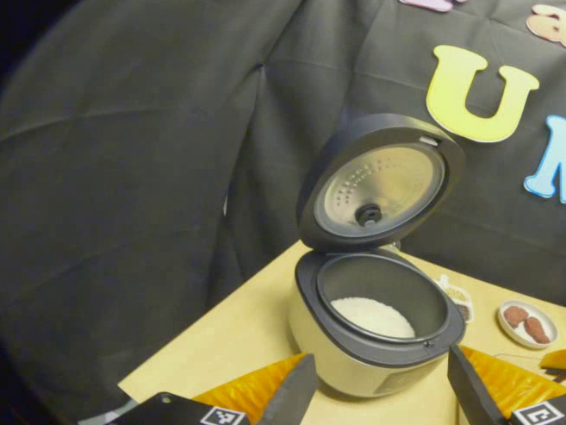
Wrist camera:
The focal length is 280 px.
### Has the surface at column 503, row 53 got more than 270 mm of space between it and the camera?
yes

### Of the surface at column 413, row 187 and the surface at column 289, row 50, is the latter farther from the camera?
yes

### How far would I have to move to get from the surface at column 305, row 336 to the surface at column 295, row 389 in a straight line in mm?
306

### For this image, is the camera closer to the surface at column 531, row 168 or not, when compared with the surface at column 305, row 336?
no

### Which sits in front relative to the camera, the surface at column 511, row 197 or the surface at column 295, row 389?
surface at column 295, row 389

